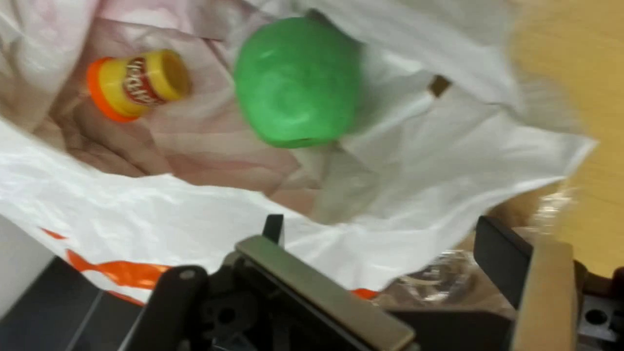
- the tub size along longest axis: 2.7 inches
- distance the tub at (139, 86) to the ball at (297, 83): 5.2 inches
